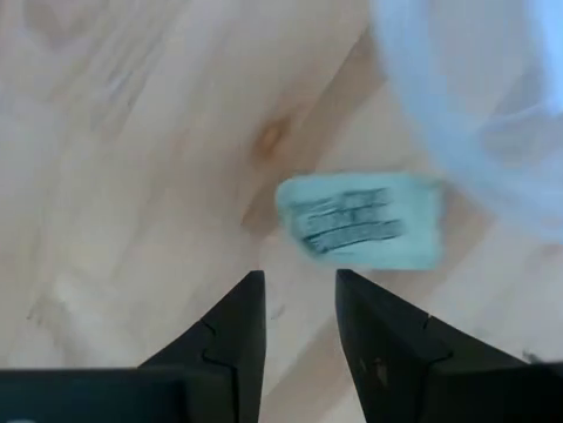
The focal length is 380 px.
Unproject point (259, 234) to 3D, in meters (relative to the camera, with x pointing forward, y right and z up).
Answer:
(0.126, -0.007, -0.008)

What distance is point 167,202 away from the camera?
120 mm

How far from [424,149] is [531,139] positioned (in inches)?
1.35

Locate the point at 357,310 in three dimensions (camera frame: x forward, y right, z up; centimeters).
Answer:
(8.7, 1.7, -2.3)

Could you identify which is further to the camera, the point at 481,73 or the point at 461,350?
the point at 481,73

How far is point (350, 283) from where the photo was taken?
0.313ft

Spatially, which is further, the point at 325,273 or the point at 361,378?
the point at 325,273

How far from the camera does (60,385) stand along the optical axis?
0.111 feet

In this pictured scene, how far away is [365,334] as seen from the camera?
3.27 inches

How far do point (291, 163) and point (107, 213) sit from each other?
0.061 m

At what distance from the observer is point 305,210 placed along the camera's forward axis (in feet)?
0.402

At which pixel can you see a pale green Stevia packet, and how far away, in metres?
(360, 220), 0.122 metres

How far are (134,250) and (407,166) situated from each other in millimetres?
93

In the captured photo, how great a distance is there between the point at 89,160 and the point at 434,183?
0.355 ft

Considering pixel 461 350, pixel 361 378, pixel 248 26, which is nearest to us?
pixel 461 350

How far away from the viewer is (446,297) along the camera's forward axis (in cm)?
13.8

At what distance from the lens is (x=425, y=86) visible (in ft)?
0.377

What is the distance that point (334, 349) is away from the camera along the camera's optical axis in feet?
0.466
